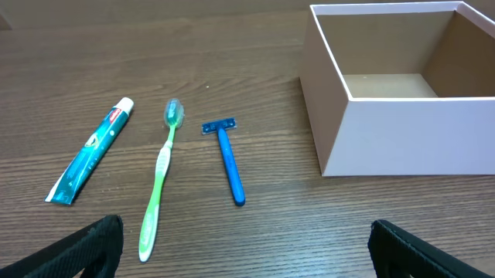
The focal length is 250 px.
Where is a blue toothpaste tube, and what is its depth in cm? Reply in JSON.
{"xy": [66, 188], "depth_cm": 24.6}
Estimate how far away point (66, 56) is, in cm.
44.6
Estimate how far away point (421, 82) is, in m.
0.366
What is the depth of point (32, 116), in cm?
33.8
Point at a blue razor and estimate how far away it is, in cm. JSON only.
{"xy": [219, 126], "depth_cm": 30.5}
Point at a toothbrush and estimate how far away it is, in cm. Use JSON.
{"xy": [174, 109], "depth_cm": 30.7}
